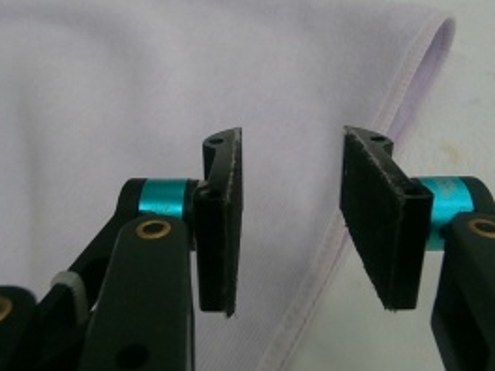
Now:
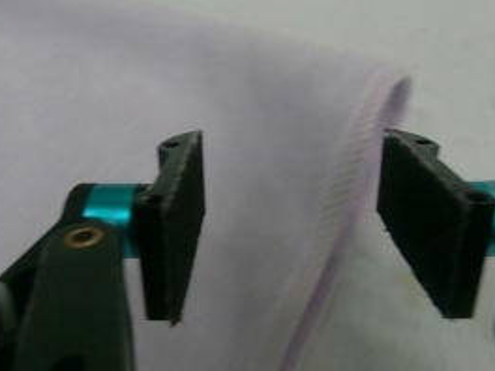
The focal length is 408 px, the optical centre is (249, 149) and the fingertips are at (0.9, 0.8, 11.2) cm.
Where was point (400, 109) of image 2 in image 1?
[446, 48]
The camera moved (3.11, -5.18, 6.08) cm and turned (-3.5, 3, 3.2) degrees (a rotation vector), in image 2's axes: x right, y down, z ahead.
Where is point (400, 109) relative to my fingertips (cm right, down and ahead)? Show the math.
Match in image 1: (446, 48)
Lens distortion: small
With the camera's turn undone = (446, 48) rotated by (3.5, -3, -3.2) degrees = (417, 14)
Shift in y = 14 − 109 = -95 px
Pixels from centre = 14 − 149 = -135 px
Depth = (focal length × move down − pixels from centre × move ahead) ÷ shift = (408 × (-5.18) − (-135) × 6.08) ÷ (-95) = (-2113.44 − (-820.8)) ÷ (-95) = -1292.64 ÷ (-95) = 13.6 cm
Right of the camera = (x − centre x) × depth ÷ focal length = (400 − 249) × 13.6 ÷ 408 = 5.0 cm
Down from the camera = (y − centre y) × depth ÷ focal length = (109 − 149) × 13.6 ÷ 408 = -1.3 cm
From the fingertips = (right, down, depth) − fingertips = (5.0, -1.3, 13.6) − (0.9, 0.8, 11.2) = (4.1, -2.1, 2.4) cm
Between the fingers? no
